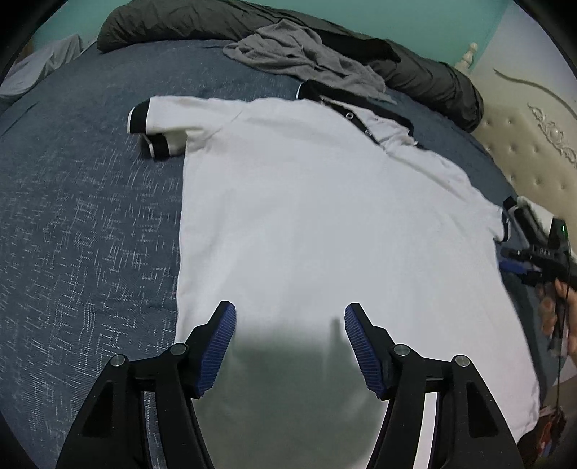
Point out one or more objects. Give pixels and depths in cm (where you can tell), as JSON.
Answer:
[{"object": "blue bedspread", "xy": [90, 235]}, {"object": "cream tufted headboard", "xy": [533, 152]}, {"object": "white polo shirt", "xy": [324, 216], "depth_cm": 18.3}, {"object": "dark olive duvet", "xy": [180, 21]}, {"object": "crumpled grey garment", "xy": [307, 58], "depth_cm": 43.6}]

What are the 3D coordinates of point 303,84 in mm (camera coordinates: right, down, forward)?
(26, -282, 315)

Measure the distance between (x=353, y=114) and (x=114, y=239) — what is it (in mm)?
361

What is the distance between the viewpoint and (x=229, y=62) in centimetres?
36.0

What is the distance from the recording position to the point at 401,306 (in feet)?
0.525

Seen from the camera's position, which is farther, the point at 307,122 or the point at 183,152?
the point at 307,122

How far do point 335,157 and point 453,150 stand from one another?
1.886 ft

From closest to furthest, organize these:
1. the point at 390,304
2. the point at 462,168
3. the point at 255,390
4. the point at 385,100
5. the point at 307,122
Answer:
the point at 255,390 → the point at 390,304 → the point at 307,122 → the point at 462,168 → the point at 385,100

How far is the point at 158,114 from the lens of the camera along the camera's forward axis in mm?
159

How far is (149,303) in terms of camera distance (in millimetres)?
118

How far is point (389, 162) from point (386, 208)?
0.101 meters

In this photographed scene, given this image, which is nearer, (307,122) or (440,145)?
(307,122)

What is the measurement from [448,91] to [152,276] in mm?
1166

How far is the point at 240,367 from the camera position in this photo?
0.113m

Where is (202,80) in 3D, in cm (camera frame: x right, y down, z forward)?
(-14.6, -28.0, 27.7)

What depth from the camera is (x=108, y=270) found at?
11.6 centimetres

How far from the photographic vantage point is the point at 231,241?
148mm

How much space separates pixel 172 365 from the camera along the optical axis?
6.3 centimetres
